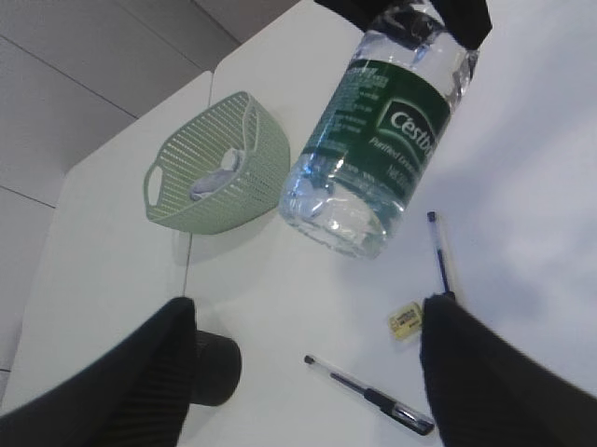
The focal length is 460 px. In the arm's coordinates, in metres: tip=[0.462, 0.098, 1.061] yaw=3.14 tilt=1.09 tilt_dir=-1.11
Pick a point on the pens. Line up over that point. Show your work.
Pens: at (374, 396)
Going straight down, the gripper lands at: (589, 429)
Offset right in the image ≈ -0.160 m
Offset up in the image ≈ 0.036 m
Image right, in the arm's axes = (cos(yaw), sin(yaw)) = (cos(3.14), sin(3.14)) = (-1.000, 0.002)
Image up, in the arm's axes = (-sin(yaw), cos(yaw)) = (-0.002, -1.000)
Move = offset right * image right + offset up * image up = -0.160 * (-1.000, 0.002) + 0.036 * (-0.002, -1.000) = (0.160, -0.036) m
New position = tip + move = (0.462, 0.098) + (0.160, -0.036) = (0.622, 0.062) m
Distance to move = sqrt(0.160^2 + (-0.036)^2) = 0.164 m
Lined up before moving (within 0.02 m)? 0.164 >= 0.02, so no
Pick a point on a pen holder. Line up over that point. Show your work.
Pen holder: at (216, 370)
Going straight down, the gripper lands at: (589, 429)
Offset right in the image ≈ -0.348 m
Offset up in the image ≈ 0.077 m
Image right, in the arm's axes = (cos(yaw), sin(yaw)) = (cos(3.14), sin(3.14)) = (-1.000, 0.002)
Image up, in the arm's axes = (-sin(yaw), cos(yaw)) = (-0.002, -1.000)
Move = offset right * image right + offset up * image up = -0.348 * (-1.000, 0.002) + 0.077 * (-0.002, -1.000) = (0.348, -0.078) m
New position = tip + move = (0.462, 0.098) + (0.348, -0.078) = (0.810, 0.020) m
Distance to move = sqrt(0.348^2 + (-0.078)^2) = 0.357 m
Lined up before moving (within 0.02 m)? 0.357 >= 0.02, so no
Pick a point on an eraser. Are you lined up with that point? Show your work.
Eraser: at (404, 320)
Going straight down, the gripper lands at: (589, 429)
Offset right in the image ≈ -0.120 m
Offset up in the image ≈ 0.095 m
Image right, in the arm's axes = (cos(yaw), sin(yaw)) = (cos(3.14), sin(3.14)) = (-1.000, 0.002)
Image up, in the arm's axes = (-sin(yaw), cos(yaw)) = (-0.002, -1.000)
Move = offset right * image right + offset up * image up = -0.120 * (-1.000, 0.002) + 0.095 * (-0.002, -1.000) = (0.120, -0.095) m
New position = tip + move = (0.462, 0.098) + (0.120, -0.095) = (0.582, 0.003) m
Distance to move = sqrt(0.120^2 + (-0.095)^2) = 0.153 m
Lined up (within 0.02 m)? 0.153 >= 0.02, so no
